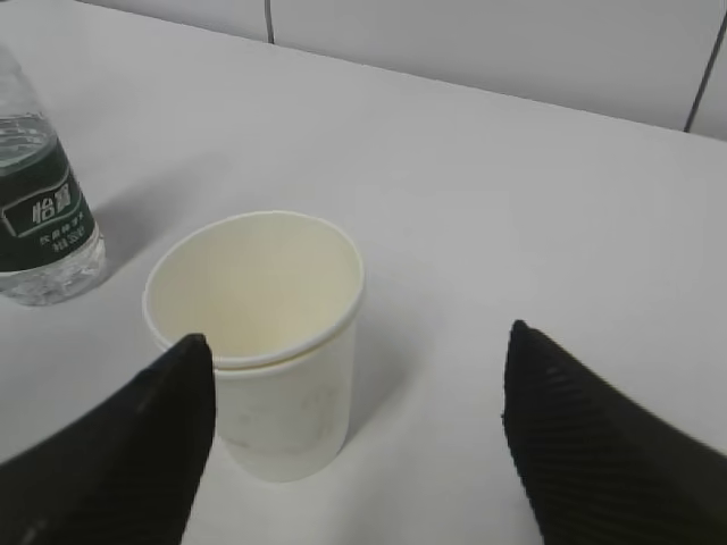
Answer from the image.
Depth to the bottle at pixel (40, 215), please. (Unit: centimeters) 26.9
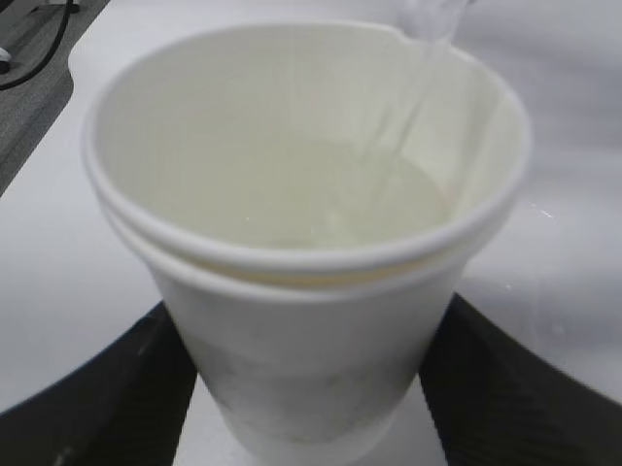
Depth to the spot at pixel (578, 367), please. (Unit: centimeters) 15.7
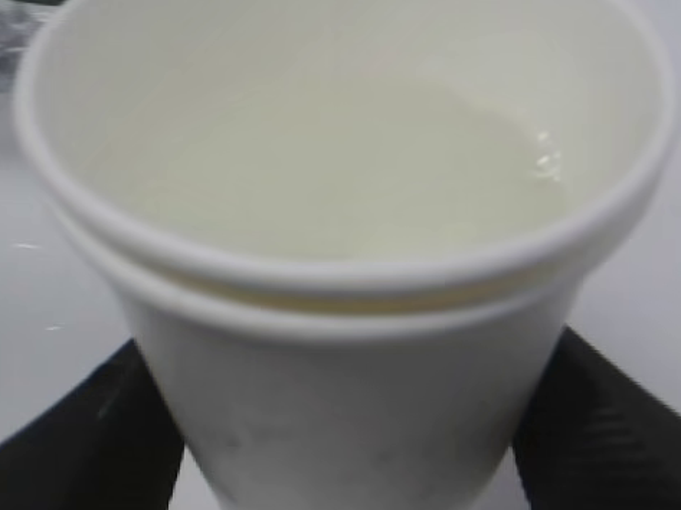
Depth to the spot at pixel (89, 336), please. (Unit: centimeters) 19.0
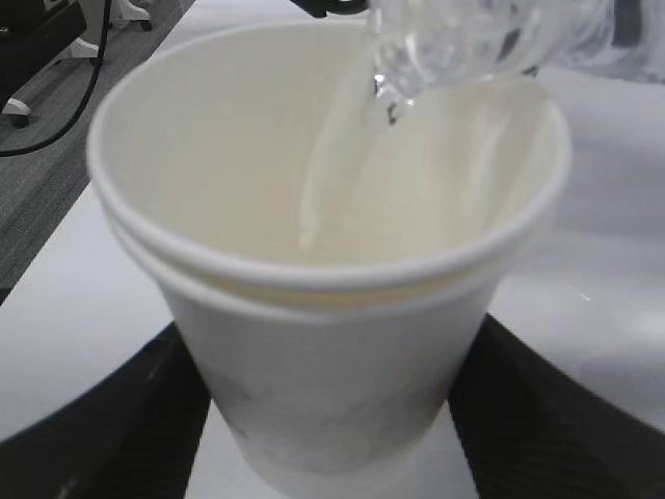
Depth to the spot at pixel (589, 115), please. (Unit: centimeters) 31.5
